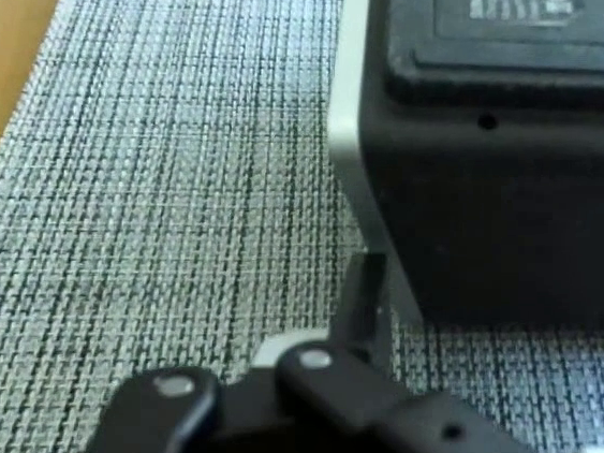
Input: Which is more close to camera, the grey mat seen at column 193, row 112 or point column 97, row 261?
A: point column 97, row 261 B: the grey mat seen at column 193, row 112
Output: A
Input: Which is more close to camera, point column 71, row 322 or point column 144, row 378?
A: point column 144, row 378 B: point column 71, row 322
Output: A
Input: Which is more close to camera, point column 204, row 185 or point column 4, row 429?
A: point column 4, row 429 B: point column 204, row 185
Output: A
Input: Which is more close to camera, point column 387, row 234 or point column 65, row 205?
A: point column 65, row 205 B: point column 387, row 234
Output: B
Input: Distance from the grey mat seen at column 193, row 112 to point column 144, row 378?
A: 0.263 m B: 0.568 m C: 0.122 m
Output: C
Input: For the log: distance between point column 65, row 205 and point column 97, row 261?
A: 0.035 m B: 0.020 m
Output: B
